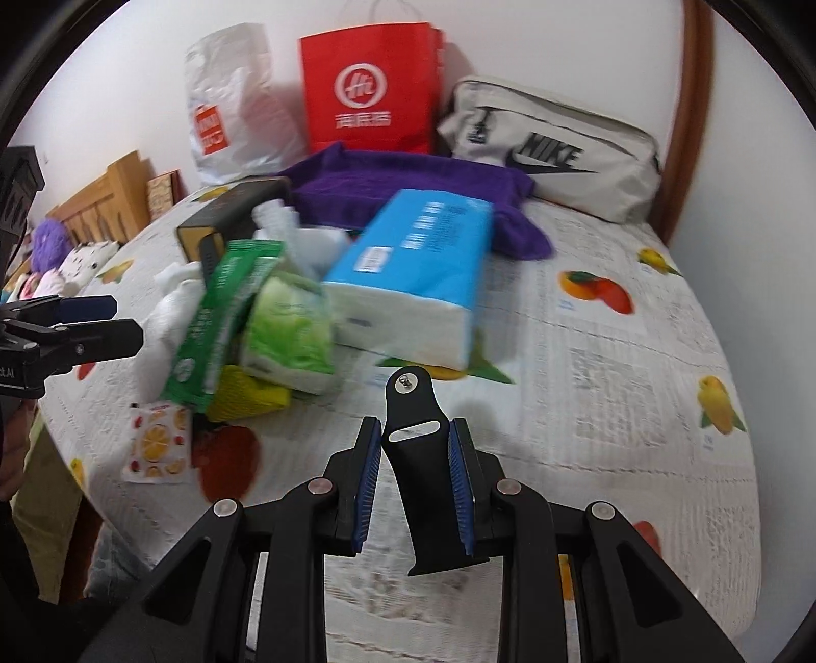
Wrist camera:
**What's nearer the camera in this picture, the small fruit-print sachet at pixel (158, 444) or the white Miniso bag at pixel (235, 107)?**
small fruit-print sachet

**Exceeds 4 cm in width: the blue tissue pack at pixel (413, 271)? True or false?**
true

**What depth does the camera see the red paper bag at pixel (367, 87) at (centimeters)? Just the number.**
37.9

**How far from the camera would you say the light green tissue pack at pixel (288, 327) is (centimeters)? Just the number.**
17.1

**Say which is more distant from the camera: the grey Nike pouch at pixel (551, 148) or the fruit-print tablecloth at pixel (612, 357).**
grey Nike pouch

